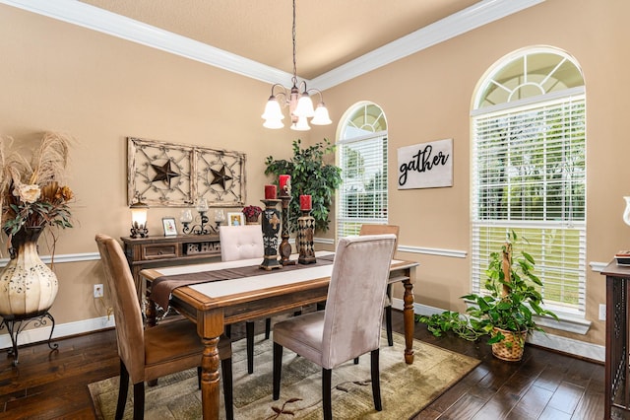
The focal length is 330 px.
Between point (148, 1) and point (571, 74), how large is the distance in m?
3.67

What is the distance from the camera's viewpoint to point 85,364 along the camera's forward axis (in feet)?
8.25

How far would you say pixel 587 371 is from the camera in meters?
2.37

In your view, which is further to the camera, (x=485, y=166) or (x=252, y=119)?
(x=252, y=119)

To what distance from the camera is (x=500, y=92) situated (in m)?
3.07

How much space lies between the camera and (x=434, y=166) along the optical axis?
344 cm

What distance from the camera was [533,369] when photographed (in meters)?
2.42

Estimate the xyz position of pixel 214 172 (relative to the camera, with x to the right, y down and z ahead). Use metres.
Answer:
(-1.21, -0.45, 3.96)

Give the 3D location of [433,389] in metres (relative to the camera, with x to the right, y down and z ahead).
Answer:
(0.77, 1.16, 2.13)

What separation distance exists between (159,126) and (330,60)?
2198mm

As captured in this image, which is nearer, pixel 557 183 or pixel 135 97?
pixel 557 183

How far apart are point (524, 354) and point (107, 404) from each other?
3.02 metres

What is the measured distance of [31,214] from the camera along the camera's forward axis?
8.60 ft

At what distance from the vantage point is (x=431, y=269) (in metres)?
3.49

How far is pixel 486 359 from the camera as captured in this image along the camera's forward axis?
2.57m

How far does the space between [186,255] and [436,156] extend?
9.05 ft

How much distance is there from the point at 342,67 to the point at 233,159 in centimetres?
186

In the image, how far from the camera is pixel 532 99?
2.83 m

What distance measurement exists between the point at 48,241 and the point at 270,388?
2.43m

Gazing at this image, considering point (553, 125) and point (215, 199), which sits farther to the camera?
point (215, 199)

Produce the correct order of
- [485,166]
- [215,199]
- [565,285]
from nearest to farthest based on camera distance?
[565,285] → [485,166] → [215,199]

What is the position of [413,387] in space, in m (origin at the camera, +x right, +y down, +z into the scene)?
(0.65, 1.16, 2.15)

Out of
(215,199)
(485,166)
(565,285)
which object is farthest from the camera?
(215,199)
